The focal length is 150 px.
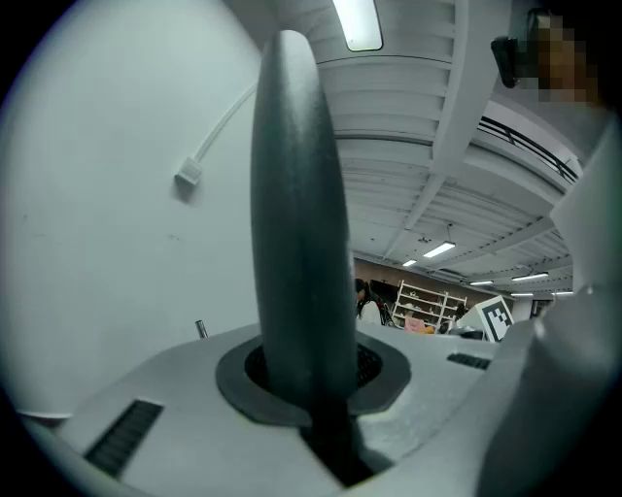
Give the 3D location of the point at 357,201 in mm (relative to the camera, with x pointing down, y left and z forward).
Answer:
(-952, -929, 2872)

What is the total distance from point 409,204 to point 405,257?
10.418 feet

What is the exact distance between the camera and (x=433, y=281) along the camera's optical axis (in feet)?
15.319

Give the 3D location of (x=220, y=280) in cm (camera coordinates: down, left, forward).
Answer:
(18.2, 51.2, 73.1)

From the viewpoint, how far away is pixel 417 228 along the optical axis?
2907 mm

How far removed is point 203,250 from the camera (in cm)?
61.4

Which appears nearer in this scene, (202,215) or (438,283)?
(202,215)

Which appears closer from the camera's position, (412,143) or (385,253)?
(412,143)

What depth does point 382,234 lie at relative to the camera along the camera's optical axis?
405.1 cm

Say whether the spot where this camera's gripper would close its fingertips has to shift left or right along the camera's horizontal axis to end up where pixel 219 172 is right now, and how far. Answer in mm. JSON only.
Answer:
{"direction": "left", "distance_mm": 450}

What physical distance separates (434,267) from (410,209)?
3.646 metres

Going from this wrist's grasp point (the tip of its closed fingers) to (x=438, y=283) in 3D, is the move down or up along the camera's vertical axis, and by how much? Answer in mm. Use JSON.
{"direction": "down", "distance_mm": 1370}

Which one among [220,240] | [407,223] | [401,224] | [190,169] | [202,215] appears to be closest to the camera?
[190,169]

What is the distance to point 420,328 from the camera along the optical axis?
121.58 inches

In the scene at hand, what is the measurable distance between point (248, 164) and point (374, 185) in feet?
6.900

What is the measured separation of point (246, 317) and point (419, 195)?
277.5 cm

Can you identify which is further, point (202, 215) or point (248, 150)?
point (248, 150)

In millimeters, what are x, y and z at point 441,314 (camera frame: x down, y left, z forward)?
(2555, -4890, 4166)

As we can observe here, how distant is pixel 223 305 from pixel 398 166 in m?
2.353

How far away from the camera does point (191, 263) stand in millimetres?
566

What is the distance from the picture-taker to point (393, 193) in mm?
2213

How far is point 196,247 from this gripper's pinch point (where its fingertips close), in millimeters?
718

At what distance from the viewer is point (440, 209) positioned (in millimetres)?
1970

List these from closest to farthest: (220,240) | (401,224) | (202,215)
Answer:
(202,215), (220,240), (401,224)

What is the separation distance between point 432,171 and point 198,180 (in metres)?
2.000

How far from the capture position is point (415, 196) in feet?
6.679

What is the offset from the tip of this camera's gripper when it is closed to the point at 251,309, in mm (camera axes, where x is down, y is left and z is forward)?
(415, 467, 905)
